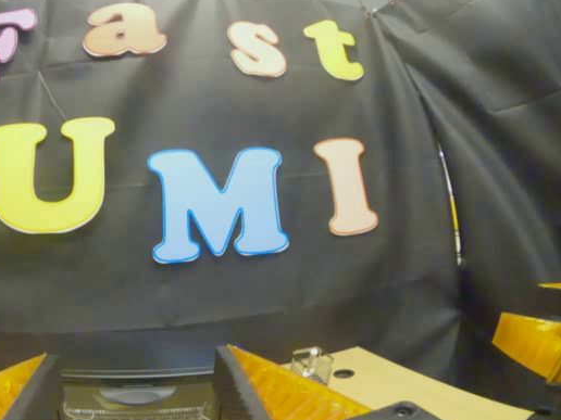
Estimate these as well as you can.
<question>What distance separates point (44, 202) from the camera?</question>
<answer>70.8 cm</answer>
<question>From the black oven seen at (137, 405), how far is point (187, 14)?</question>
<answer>124.9 cm</answer>
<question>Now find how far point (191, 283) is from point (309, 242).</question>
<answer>36.5 cm</answer>
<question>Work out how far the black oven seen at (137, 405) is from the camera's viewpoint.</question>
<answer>44.1 cm</answer>
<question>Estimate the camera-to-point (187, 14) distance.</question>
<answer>99.6 cm</answer>
